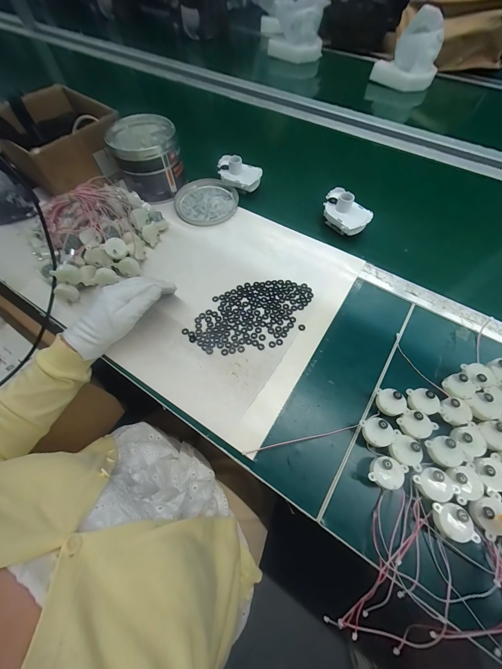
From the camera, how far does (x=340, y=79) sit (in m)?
1.013

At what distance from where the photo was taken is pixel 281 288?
421 millimetres

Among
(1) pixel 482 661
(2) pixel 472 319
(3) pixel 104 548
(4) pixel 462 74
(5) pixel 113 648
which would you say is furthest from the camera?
(4) pixel 462 74

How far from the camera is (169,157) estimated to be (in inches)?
18.29

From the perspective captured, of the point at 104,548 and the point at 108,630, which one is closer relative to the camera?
the point at 108,630

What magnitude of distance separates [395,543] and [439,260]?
31.68 inches

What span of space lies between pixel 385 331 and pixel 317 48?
1086mm

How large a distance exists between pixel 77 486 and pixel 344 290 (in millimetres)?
427

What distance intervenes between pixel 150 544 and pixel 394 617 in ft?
0.856

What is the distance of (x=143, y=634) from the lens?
16.5 cm

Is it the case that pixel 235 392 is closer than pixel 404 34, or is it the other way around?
pixel 235 392

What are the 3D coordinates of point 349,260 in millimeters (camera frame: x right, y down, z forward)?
(178, -134, 447)

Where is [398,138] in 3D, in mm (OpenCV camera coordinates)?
(383, -510, 644)

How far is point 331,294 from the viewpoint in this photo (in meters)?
0.415

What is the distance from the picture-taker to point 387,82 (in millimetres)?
776

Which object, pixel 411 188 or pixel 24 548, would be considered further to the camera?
pixel 411 188

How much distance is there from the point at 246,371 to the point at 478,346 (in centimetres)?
34.5

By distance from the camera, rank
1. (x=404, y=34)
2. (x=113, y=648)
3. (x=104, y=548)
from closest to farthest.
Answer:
(x=113, y=648)
(x=104, y=548)
(x=404, y=34)

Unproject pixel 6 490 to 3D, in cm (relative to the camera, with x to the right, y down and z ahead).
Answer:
(-19.1, 12.3, 19.4)

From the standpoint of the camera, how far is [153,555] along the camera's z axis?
21.1 centimetres

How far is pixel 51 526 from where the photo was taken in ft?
0.612

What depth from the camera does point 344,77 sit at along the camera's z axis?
100.8 cm

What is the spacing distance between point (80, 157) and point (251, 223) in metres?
0.364
